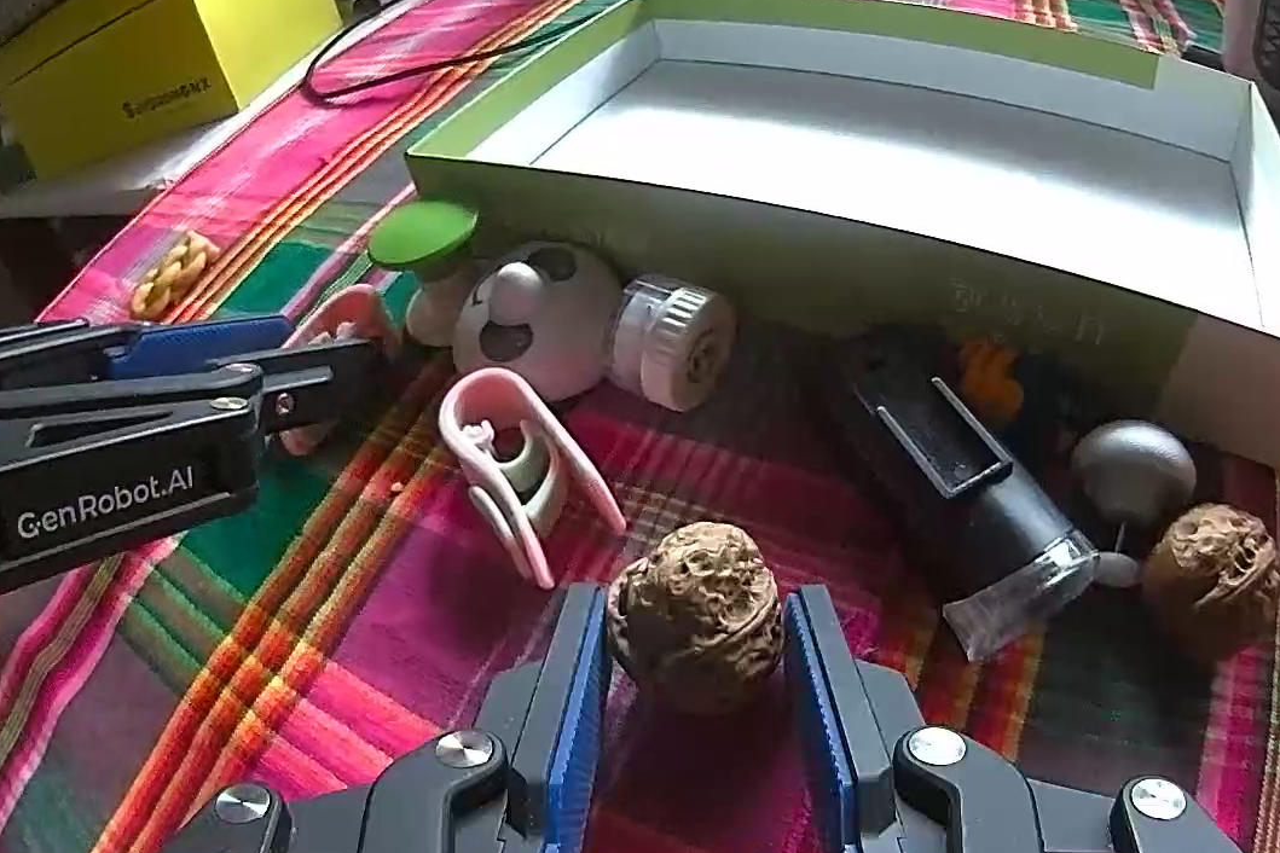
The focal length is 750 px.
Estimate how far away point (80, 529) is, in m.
0.08
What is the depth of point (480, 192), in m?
0.19
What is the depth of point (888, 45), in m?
0.24
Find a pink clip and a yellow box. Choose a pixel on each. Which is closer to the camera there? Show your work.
Pink clip: pixel (516, 495), depth ≈ 13.6 cm
Yellow box: pixel (174, 38), depth ≈ 33.2 cm
Comparison: 13.6 < 33.2
Answer: pink clip
